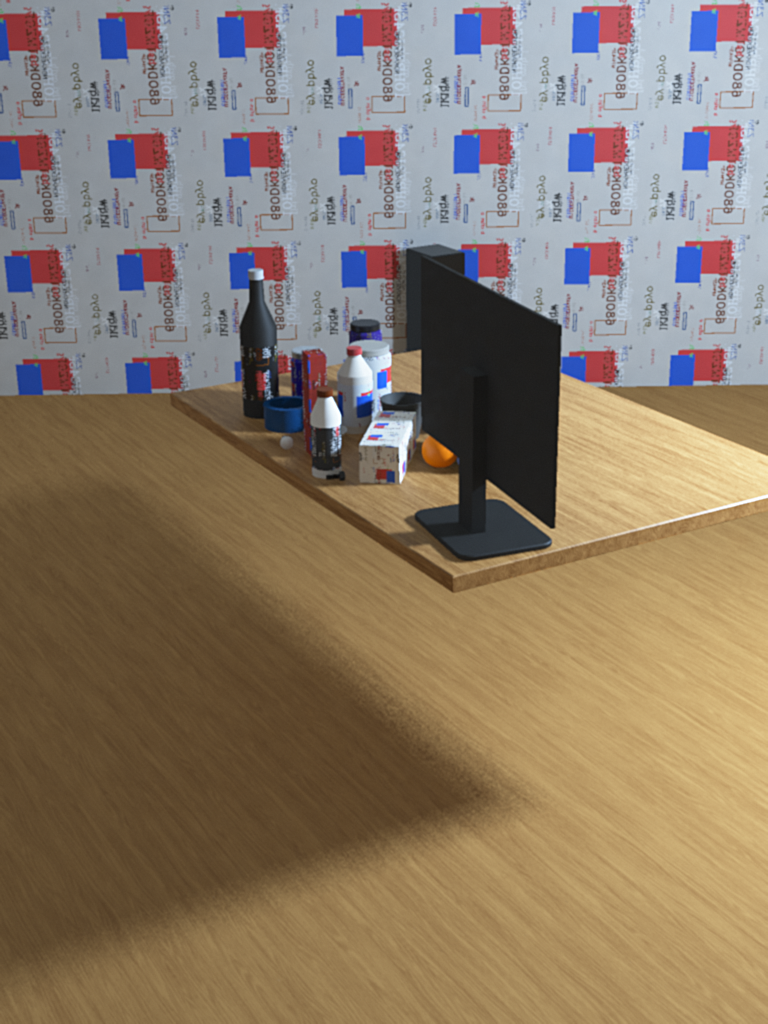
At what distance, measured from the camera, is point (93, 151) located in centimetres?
512.4

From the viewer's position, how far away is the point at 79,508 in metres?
4.399

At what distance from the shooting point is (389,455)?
271.0 centimetres

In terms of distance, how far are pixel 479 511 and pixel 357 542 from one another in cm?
168.5

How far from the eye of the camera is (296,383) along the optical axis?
10.334 feet

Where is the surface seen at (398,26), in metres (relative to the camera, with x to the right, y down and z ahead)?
(0.048, -1.607, 4.984)

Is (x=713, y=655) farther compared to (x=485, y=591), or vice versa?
(x=485, y=591)

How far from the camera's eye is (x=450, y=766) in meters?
3.052

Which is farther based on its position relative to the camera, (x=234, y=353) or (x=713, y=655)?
(x=234, y=353)

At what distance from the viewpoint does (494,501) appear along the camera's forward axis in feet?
8.588

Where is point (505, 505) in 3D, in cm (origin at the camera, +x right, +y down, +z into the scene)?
(21.0, -1.1, 259.9)

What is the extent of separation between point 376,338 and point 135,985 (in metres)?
1.426

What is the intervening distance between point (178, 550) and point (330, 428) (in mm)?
1472

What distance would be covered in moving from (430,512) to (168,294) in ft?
9.725

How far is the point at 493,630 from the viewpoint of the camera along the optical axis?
3.624 meters

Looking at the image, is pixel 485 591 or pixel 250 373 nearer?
pixel 250 373

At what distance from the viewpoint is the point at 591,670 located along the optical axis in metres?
3.429

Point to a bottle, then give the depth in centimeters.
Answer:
[258, 350], 303.6 centimeters
